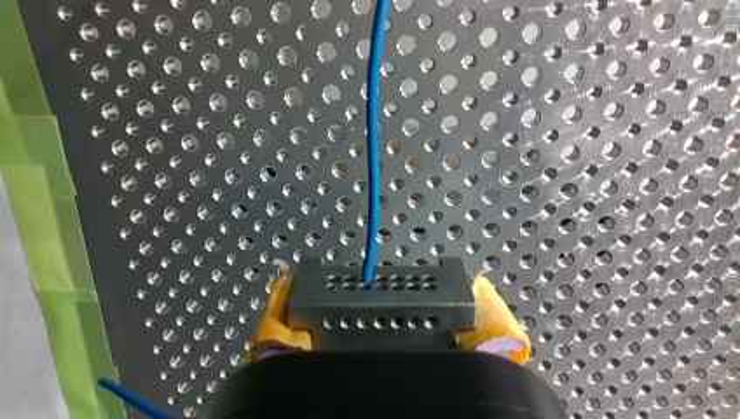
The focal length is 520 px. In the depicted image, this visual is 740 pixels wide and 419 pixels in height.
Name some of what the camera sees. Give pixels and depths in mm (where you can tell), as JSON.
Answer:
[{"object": "table", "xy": [566, 175], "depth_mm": 276}, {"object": "blue cable", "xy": [376, 131]}]

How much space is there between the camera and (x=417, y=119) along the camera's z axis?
0.890 ft

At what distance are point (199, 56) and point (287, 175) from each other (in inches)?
2.91

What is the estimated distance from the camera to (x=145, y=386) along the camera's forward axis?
349 millimetres

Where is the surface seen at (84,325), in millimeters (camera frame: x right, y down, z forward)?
(-182, 64, 335)

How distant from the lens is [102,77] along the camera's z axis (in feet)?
0.907

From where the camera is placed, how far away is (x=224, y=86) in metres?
0.272

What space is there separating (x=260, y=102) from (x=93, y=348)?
0.654 feet

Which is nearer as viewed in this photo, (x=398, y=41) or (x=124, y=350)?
(x=398, y=41)

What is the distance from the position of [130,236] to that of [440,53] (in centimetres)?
20.5

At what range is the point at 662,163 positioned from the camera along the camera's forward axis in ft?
0.887

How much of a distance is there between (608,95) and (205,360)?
282 millimetres

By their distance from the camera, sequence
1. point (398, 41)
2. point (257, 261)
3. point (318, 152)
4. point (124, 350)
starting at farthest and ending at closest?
point (124, 350), point (257, 261), point (318, 152), point (398, 41)

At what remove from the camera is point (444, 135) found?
27.3cm

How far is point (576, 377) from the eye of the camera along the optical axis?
322mm

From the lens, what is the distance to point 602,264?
29.4 cm

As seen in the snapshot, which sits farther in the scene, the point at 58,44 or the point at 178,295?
the point at 178,295

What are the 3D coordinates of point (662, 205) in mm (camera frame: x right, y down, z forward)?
(154, -10, 280)
